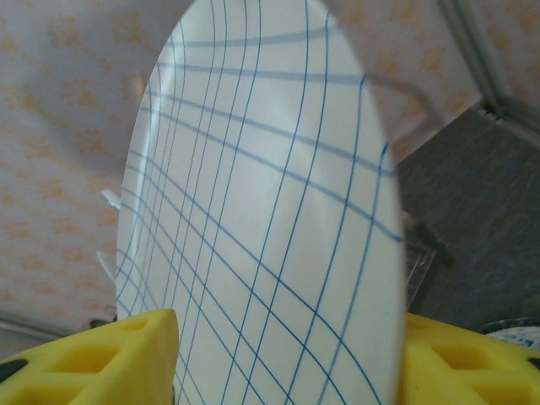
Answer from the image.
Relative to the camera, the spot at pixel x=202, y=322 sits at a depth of 16.6 cm.
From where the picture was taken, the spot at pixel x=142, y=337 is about 7.2 cm away.
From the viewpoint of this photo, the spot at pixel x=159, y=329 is 7.9 cm away.
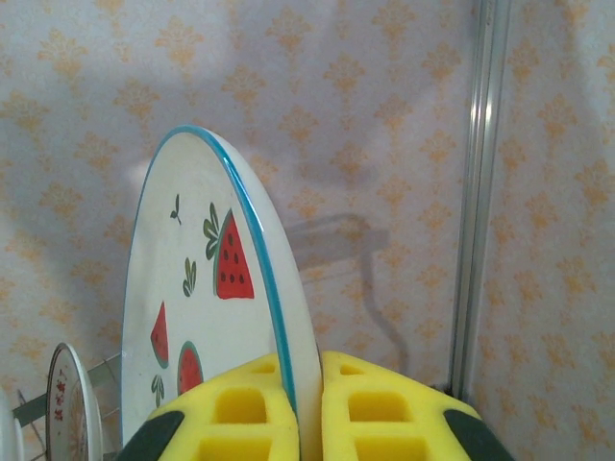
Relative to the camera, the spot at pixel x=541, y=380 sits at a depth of 55.5 cm.
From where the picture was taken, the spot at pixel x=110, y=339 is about 64.5 cm away.
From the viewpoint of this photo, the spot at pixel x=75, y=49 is 46.5 cm away.
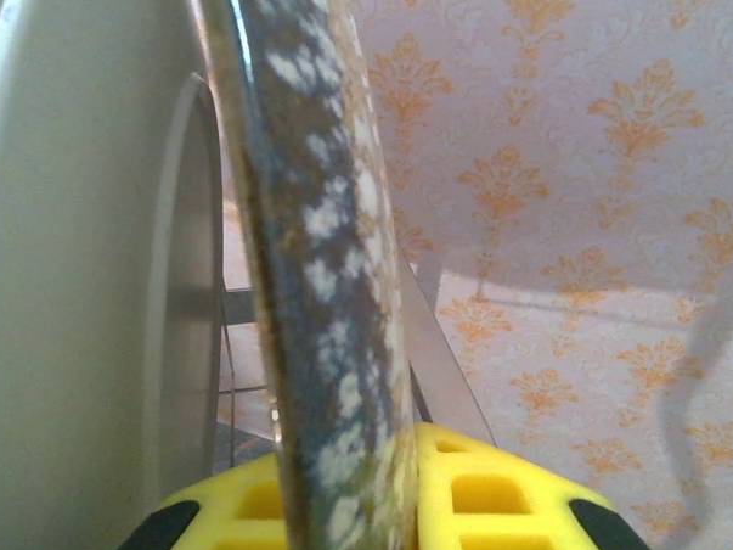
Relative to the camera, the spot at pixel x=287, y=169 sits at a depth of 4.5 cm.
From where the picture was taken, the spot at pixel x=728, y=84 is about 24.0 cm away.
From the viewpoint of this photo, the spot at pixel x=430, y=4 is 26.9 cm away.
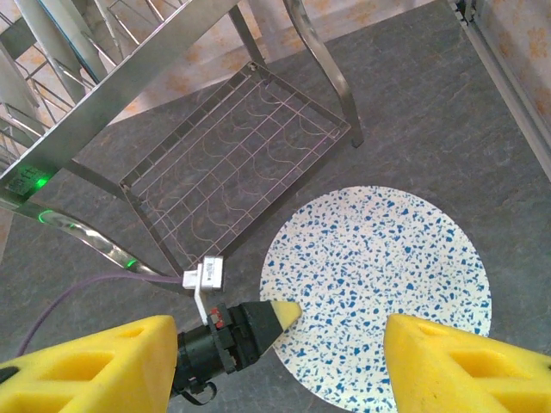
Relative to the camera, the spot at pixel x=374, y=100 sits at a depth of 61.8 cm.
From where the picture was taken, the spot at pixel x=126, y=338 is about 7.6 cm away.
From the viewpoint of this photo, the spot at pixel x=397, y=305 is 42.0 cm away.
